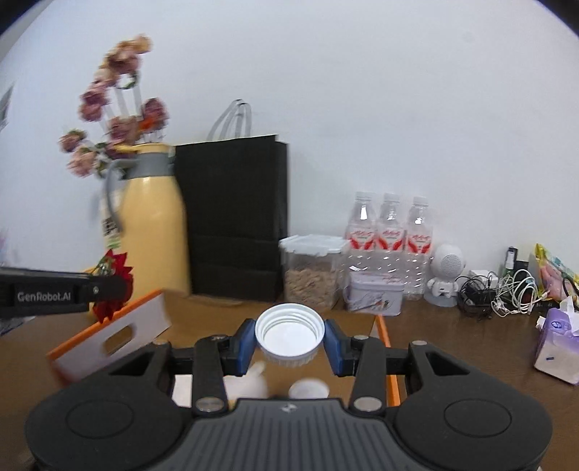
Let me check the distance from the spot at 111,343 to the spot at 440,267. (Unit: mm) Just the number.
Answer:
600
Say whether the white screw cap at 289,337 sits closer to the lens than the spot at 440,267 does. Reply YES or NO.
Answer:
YES
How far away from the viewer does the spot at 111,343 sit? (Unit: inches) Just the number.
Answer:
10.8
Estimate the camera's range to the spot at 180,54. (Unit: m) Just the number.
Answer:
0.547
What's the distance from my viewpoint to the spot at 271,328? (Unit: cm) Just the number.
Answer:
13.7
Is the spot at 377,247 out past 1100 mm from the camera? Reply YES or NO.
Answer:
NO
